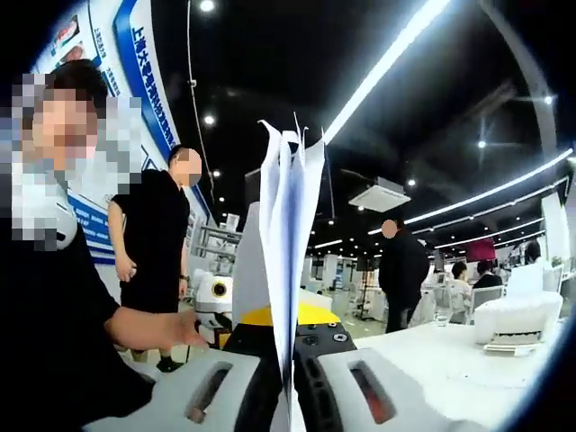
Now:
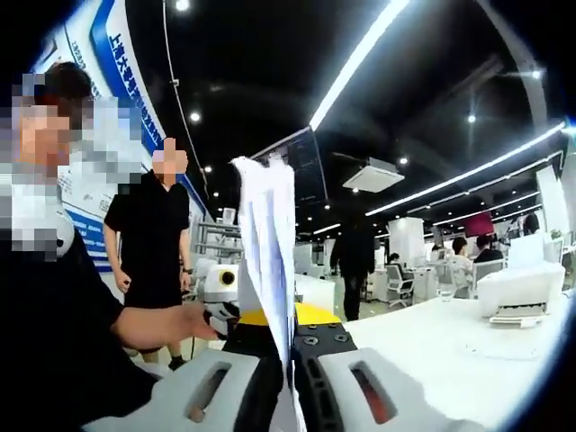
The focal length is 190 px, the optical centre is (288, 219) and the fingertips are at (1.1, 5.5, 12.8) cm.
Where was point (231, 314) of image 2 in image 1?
[220, 324]
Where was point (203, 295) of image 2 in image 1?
[196, 304]
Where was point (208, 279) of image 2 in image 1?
[200, 290]
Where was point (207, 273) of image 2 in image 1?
[200, 284]
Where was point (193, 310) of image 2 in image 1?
[186, 317]
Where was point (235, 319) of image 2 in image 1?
[222, 329]
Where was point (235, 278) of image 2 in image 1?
[227, 289]
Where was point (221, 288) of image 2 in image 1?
[213, 299]
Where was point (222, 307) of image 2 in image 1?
[213, 317]
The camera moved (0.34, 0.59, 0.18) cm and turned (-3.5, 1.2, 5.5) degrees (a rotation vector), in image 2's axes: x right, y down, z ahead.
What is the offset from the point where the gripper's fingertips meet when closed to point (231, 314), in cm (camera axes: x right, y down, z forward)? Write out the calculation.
Same point in image 1: (220, 324)
Lens distortion: too large to triangulate
Estimated depth ≈ 23.3 cm
Right of the camera ≈ -7.9 cm
Down from the camera ≈ 13.3 cm
From the fingertips = (right, down, depth) − fingertips = (-7.9, 13.3, 23.3) − (1.1, 5.5, 12.8) = (-9.0, 7.8, 10.5) cm
Between the fingers? no
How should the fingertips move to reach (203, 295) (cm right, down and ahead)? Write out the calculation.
Same point in image 1: (196, 304)
Lens distortion: too large to triangulate
Estimated depth ≈ 25.5 cm
Right of the camera ≈ -13.0 cm
Down from the camera ≈ 11.8 cm
From the fingertips = (right, down, depth) − fingertips = (-13.0, 11.8, 25.5) − (1.1, 5.5, 12.8) = (-14.1, 6.3, 12.7) cm
Between the fingers? no
